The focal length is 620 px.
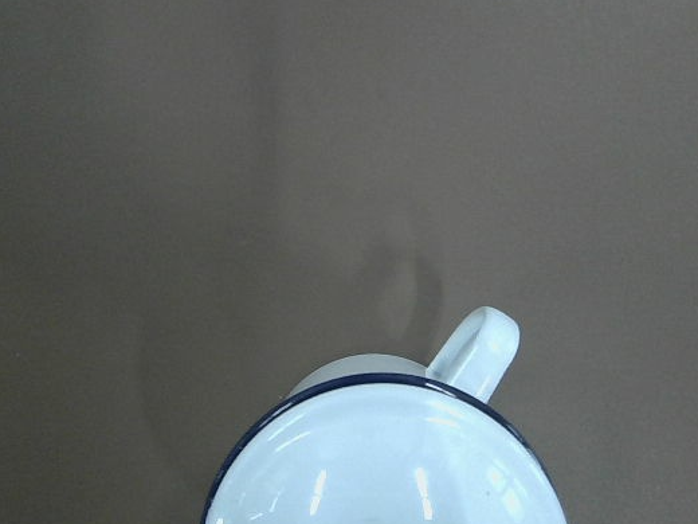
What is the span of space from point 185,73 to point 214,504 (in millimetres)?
193

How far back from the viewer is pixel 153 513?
282 mm

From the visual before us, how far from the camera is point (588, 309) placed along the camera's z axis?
0.916 feet

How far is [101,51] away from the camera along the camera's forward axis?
285mm

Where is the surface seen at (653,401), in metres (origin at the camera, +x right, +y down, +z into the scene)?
(0.135, 0.062, 0.278)

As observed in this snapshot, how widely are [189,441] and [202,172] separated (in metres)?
0.122

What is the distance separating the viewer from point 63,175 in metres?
0.285

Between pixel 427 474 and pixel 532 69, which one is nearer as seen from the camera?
pixel 427 474

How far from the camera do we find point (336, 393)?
0.567 ft

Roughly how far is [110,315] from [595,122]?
23.5 centimetres

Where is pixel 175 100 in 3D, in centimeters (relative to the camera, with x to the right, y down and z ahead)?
(-7.9, -7.4, 28.4)

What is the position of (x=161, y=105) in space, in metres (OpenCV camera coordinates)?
(-0.085, -0.071, 0.285)

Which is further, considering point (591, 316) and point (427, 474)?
point (591, 316)

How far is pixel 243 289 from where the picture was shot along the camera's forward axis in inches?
11.13

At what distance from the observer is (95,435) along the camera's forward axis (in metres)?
0.283

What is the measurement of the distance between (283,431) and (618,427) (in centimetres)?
17.5

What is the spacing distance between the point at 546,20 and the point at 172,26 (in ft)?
0.555

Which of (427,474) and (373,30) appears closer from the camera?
(427,474)

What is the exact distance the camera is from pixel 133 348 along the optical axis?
0.284 m

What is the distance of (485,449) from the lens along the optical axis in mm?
171

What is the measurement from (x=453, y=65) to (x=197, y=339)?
169mm
